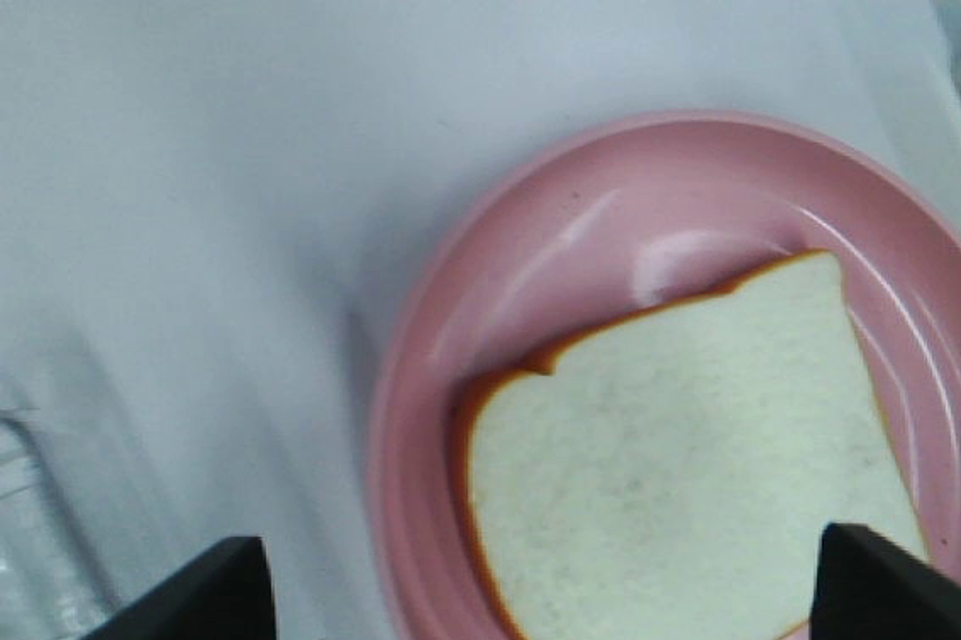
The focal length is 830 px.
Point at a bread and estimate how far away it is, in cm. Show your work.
Location: (653, 474)
Endpoints: (476, 563), (880, 420)
Size in the image = √((880 - 476)² + (563 - 420)²) = 429 px
Actual size ≈ 12.8 cm
Distance from the camera = focal length × actual size / size in the image = 830 × 12.8 / 429 = 24.8 cm
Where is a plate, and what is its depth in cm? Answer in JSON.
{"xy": [649, 207], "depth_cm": 25.5}
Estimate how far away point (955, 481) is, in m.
0.274
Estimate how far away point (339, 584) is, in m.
0.233
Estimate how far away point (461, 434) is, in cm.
22.5
